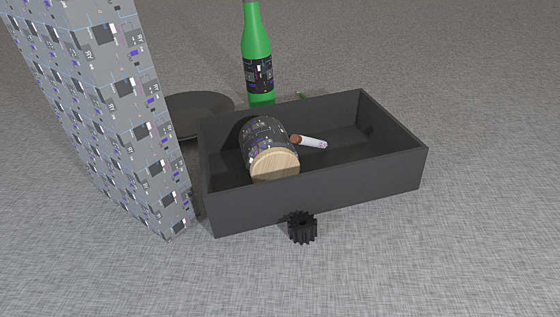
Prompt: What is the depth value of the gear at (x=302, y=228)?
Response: 40.0 cm

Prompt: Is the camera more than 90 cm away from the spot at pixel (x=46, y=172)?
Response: no

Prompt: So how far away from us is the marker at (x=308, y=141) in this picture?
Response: 47.2 cm

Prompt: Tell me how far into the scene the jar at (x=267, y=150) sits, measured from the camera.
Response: 44.3 cm

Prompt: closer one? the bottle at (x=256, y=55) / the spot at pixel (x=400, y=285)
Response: the spot at pixel (x=400, y=285)

